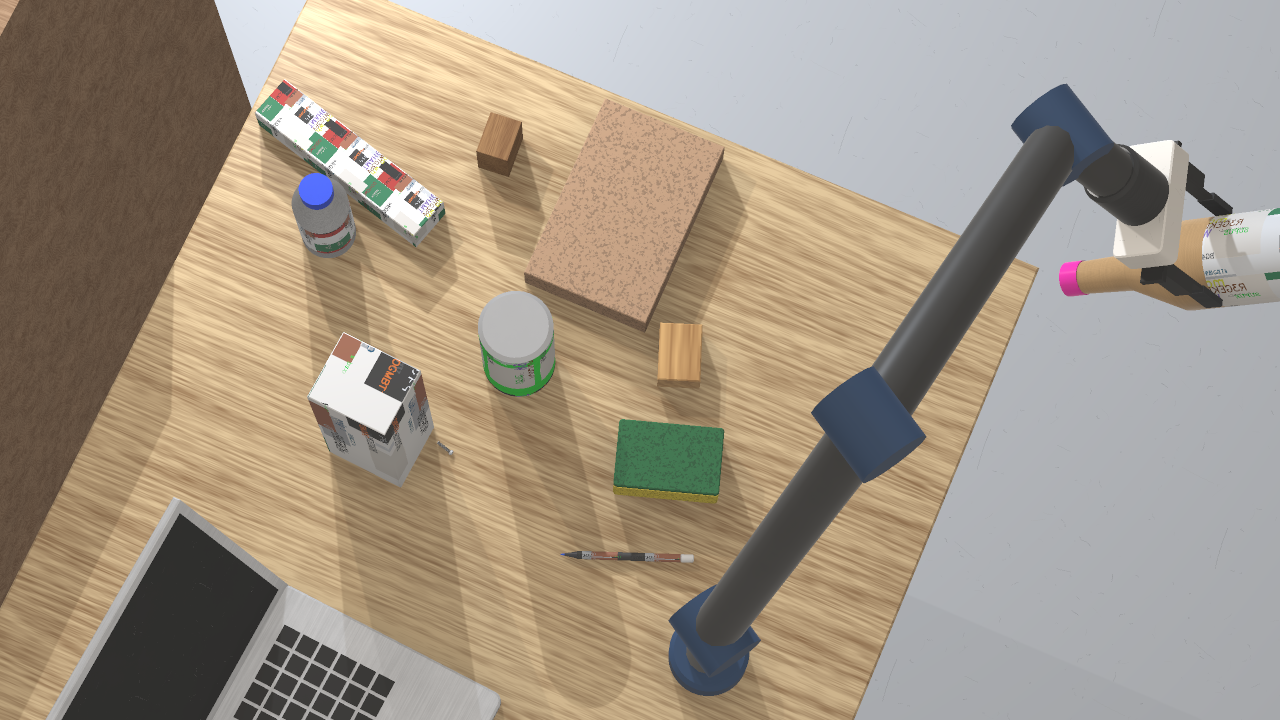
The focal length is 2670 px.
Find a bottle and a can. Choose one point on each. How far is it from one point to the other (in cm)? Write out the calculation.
Bottle: at (323, 216), depth: about 237.2 cm
Can: at (517, 343), depth: about 231.8 cm
Difference in the image plane: about 20.8 cm
Depth difference = 237.2 - 231.8 = 5.4 cm
Total distance = sqrt(difference in the image plane^2 + depth difference^2) = sqrt(20.8^2 + 5.4^2) = 21.5 cm
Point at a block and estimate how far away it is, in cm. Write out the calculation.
Location: (679, 355)
Edges: (678, 387), (681, 324)
Size in the image = sqrt((681 - 678)^2 + (387 - 324)^2) = 63 px
Real size: about 5.8 cm
Depth = focal length * real size / size in the image = 2670 * 5.8 / 63 = 245.8 cm
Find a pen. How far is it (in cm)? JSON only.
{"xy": [631, 556], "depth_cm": 238.6}
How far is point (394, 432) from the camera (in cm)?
225.3
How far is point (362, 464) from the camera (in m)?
2.393
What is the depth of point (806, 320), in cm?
245.6
